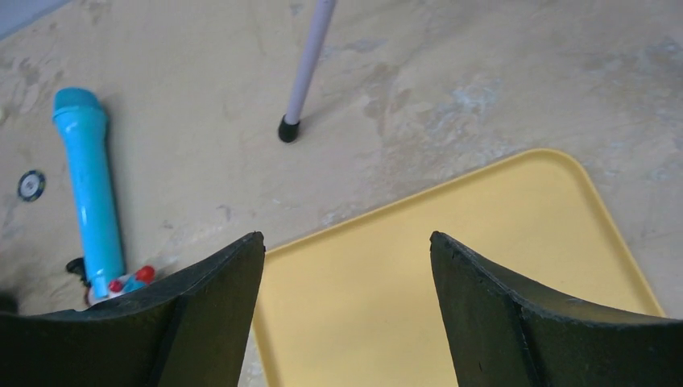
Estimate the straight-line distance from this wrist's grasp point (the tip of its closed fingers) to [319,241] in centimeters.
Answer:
17.6

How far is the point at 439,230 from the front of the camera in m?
0.30

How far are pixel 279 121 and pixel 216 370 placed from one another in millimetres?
291

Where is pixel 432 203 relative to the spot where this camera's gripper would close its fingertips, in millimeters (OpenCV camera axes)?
(75, -22, 157)

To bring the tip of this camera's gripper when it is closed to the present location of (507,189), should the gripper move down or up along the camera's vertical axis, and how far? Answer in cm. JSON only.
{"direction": "up", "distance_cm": 3.3}

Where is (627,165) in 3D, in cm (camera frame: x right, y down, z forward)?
(22.4, -2.6, 27.6)

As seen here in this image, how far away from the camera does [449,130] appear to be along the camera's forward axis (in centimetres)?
31.5

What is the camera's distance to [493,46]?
32.1cm

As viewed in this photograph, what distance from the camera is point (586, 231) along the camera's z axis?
273 mm

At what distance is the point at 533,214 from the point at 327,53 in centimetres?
24.9

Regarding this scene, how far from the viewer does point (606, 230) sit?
0.27 metres

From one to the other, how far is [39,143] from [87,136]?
0.384ft

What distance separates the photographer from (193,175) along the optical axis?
0.37m

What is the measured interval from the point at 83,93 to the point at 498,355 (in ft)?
1.55

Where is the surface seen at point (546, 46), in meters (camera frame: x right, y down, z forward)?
(0.177, -0.136, 0.309)

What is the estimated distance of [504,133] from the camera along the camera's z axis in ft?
0.99

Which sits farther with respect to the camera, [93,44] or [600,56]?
[93,44]

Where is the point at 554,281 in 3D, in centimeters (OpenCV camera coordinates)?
(16.2, 6.5, 27.1)

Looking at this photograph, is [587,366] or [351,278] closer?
[587,366]

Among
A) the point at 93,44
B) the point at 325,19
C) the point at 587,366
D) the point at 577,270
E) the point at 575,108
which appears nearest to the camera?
the point at 587,366

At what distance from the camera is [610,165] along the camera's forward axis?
279 millimetres

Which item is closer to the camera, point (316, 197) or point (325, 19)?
point (325, 19)

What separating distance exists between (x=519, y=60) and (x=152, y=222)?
39.7 cm

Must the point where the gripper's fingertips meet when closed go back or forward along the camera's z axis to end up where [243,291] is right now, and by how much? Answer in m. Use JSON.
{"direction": "back", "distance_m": 0.027}

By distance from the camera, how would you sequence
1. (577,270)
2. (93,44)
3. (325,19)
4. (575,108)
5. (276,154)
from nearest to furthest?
(325,19), (577,270), (575,108), (276,154), (93,44)

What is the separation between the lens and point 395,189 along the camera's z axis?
31.7 cm

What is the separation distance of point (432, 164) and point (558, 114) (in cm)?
11.4
